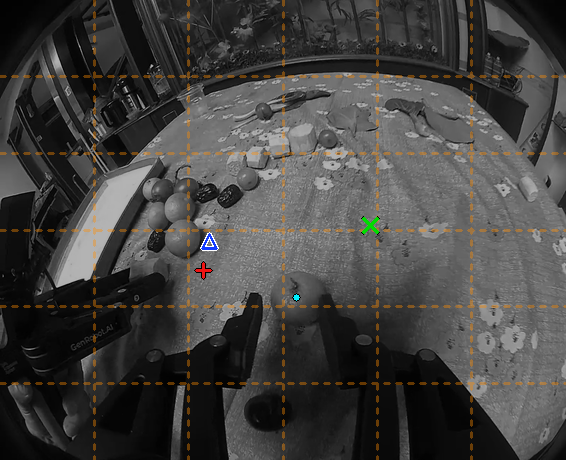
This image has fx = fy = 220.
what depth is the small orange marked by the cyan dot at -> 127 millimeters.
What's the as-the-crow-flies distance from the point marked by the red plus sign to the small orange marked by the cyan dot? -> 101 millimeters.
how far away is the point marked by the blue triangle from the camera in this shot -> 204 millimeters.
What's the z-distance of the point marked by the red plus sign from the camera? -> 186 millimeters.
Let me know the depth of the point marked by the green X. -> 178 millimeters.
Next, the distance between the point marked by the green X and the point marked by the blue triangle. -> 150 millimeters.
